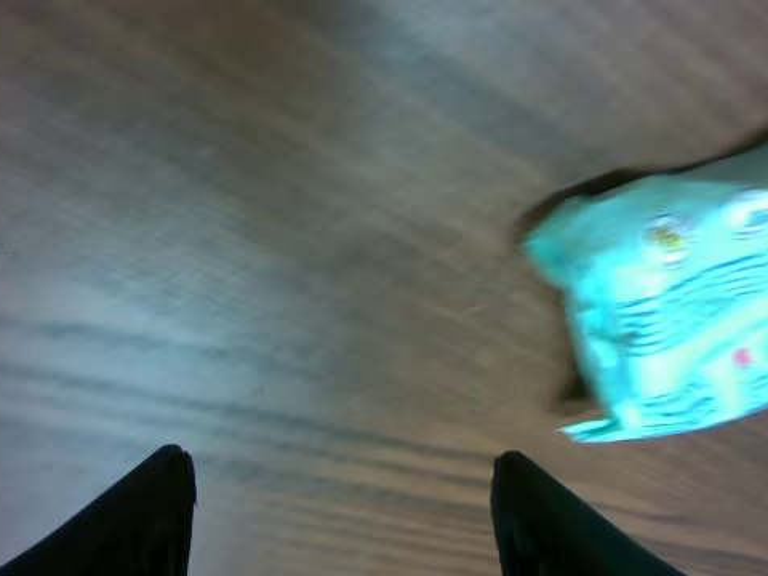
Pointing the fingers straight at the teal pack calls for a shift of 9.3 cm to the right and 2.0 cm up.
Looking through the camera, the teal pack is about 13.7 cm away.
